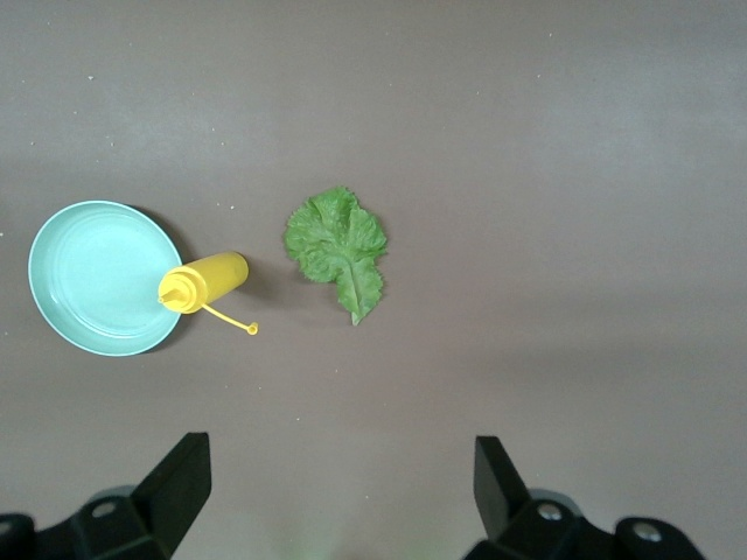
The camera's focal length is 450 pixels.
Prompt: vertical offset, wrist-cam image, gripper line to the green lettuce leaf
Response: 6.5 cm up

Prompt: Under 50 cm from my fingertips to the yellow squeeze bottle? Reply YES or NO.
Response: YES

Prompt: If the gripper were to line up with the green lettuce leaf, would it shift left or right?
Response: left

